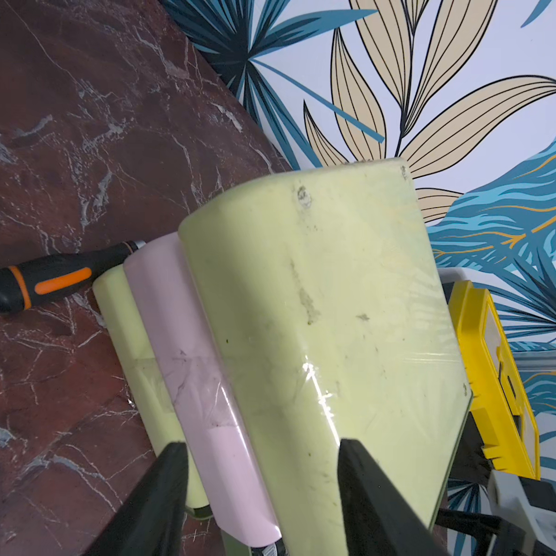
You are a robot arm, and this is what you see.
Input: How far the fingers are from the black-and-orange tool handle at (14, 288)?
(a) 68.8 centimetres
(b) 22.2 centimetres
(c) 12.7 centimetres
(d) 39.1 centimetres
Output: b
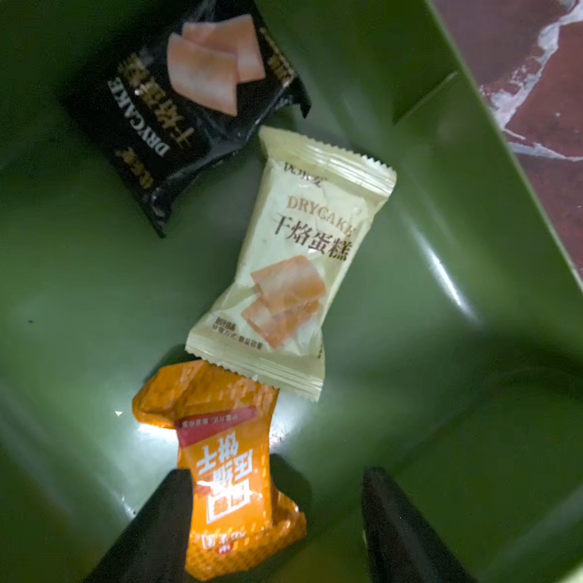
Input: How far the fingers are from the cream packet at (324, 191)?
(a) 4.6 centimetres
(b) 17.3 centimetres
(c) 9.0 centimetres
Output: c
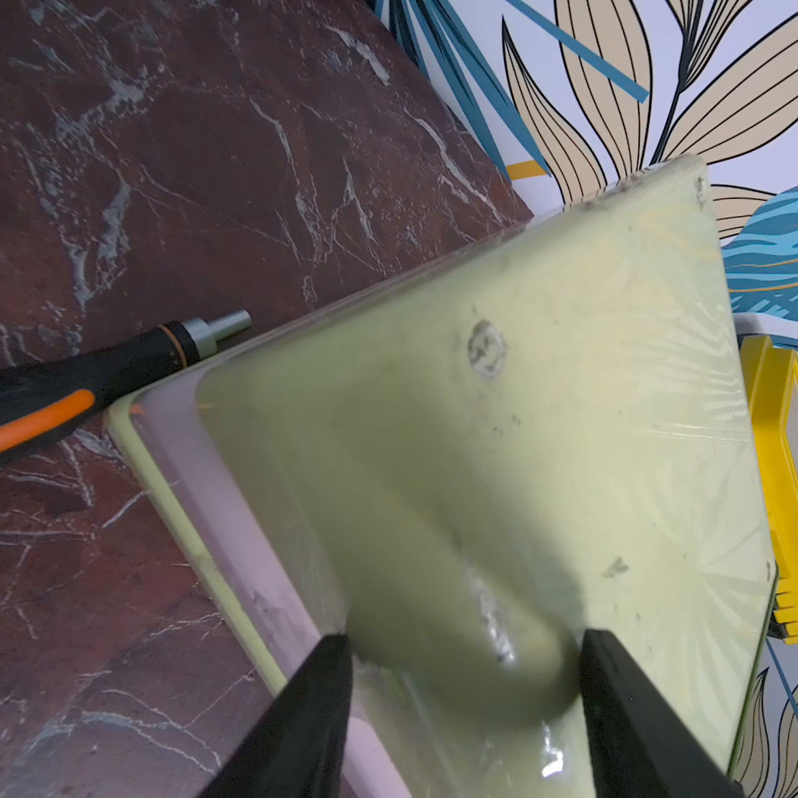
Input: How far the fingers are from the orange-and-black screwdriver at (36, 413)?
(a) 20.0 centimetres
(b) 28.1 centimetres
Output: a
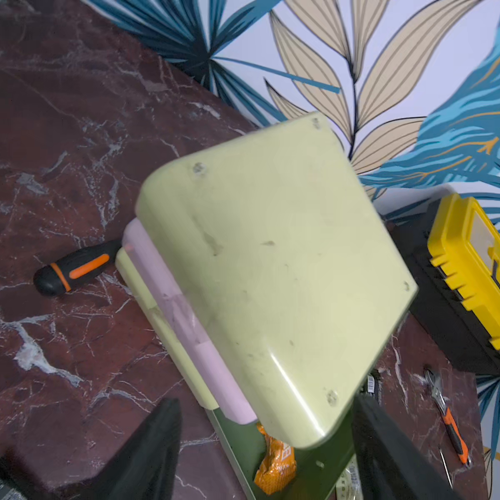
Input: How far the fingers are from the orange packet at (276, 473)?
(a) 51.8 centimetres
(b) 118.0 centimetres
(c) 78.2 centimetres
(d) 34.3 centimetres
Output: d
